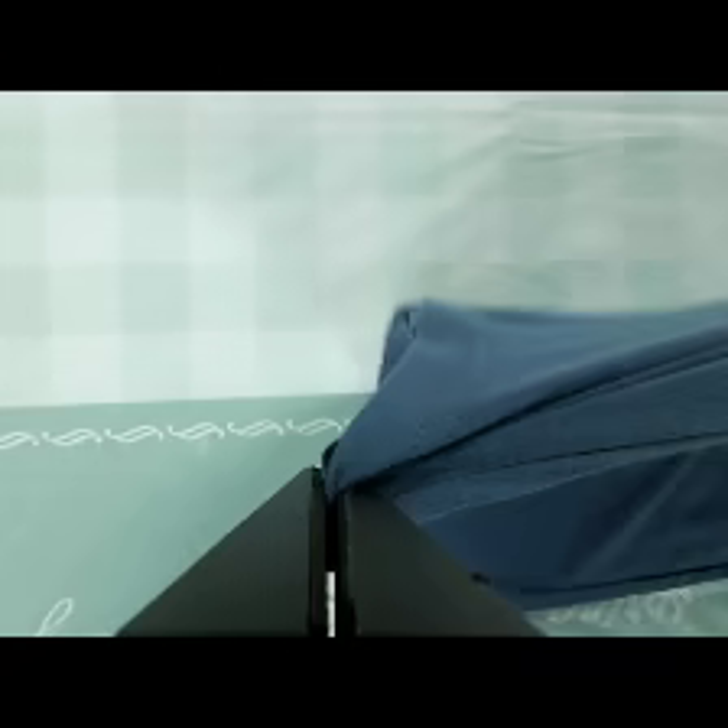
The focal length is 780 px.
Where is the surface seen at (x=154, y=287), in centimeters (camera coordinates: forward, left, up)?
(44.7, 10.6, 5.1)

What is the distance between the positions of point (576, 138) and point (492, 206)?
68mm

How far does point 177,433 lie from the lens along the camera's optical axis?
448mm

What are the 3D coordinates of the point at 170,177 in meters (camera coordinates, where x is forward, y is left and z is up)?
(0.449, 0.097, 0.115)

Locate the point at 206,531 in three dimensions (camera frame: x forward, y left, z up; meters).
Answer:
(0.449, 0.076, -0.089)

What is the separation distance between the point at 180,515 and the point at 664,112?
0.38 metres

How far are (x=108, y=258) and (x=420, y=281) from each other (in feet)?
0.59

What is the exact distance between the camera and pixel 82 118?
0.44 m

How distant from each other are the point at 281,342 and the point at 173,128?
0.14 meters

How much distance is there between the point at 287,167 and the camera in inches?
18.00

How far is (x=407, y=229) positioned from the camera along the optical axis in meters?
0.46

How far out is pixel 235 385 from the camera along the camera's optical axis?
1.481 ft

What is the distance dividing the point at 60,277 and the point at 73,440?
3.63 inches

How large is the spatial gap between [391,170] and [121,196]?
0.16 metres

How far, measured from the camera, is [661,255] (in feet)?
1.57

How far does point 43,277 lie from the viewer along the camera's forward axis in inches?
17.35

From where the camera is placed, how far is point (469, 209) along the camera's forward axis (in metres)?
0.47

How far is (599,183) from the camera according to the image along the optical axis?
47.6 centimetres
